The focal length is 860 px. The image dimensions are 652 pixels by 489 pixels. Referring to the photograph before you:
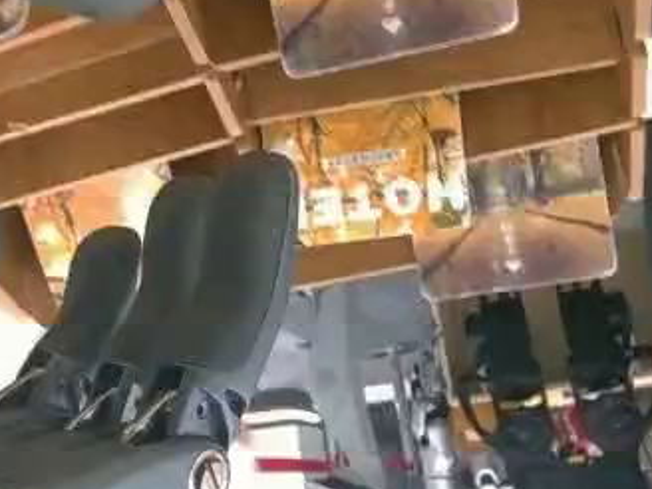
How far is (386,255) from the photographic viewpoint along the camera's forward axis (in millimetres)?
273

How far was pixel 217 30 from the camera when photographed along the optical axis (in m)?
0.220

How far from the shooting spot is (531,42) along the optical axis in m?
0.235

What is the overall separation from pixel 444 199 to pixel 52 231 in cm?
13.3

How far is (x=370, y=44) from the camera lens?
0.211 metres

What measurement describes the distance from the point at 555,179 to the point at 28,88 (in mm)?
152

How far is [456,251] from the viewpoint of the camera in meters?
0.269

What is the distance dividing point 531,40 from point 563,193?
5.0 cm

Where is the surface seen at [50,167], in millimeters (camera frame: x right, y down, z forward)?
(-84, -23, 252)

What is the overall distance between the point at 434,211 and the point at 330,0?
0.070m

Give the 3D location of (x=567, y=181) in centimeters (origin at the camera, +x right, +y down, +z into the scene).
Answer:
(6.7, -1.8, 26.3)

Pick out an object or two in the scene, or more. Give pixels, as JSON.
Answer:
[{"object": "rack", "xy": [430, 52]}]

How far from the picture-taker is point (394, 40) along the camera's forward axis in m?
0.210

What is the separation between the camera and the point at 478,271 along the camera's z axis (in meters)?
0.269

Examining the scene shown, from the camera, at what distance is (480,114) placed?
0.253 metres
